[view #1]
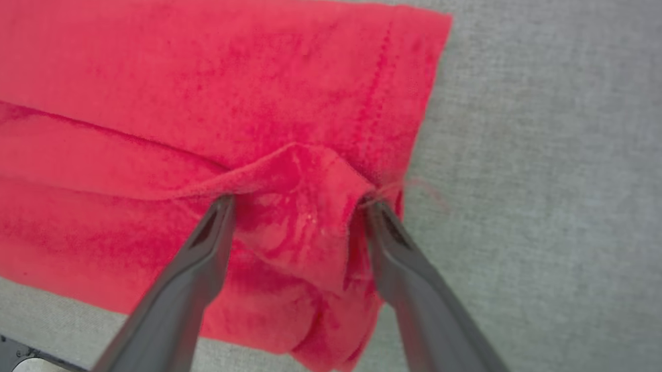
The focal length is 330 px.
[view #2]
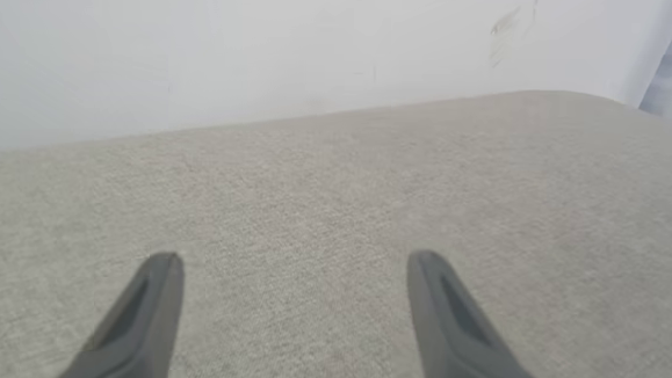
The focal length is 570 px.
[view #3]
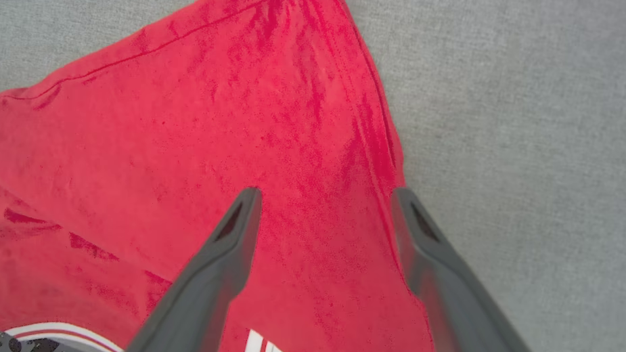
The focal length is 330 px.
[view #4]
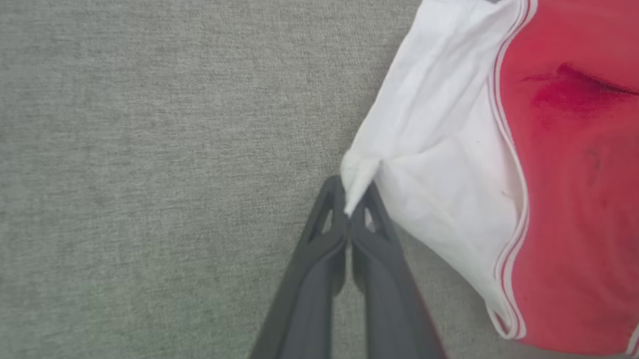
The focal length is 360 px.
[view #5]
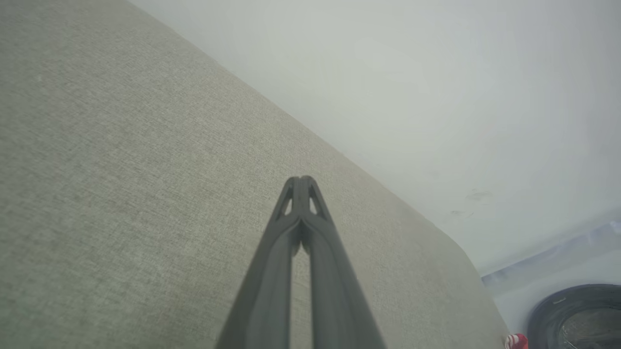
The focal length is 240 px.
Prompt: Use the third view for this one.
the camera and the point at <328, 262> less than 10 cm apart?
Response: no

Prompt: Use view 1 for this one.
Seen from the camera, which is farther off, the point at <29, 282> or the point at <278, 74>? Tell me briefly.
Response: My answer is the point at <29, 282>.

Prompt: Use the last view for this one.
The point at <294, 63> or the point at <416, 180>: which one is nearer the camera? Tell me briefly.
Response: The point at <294, 63> is closer to the camera.

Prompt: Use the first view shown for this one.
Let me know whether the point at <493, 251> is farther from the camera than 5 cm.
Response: yes

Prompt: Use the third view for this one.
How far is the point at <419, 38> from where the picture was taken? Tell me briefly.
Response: The depth is 20.2 cm.

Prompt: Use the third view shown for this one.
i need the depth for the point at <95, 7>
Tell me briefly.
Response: It's roughly 23.0 cm from the lens.

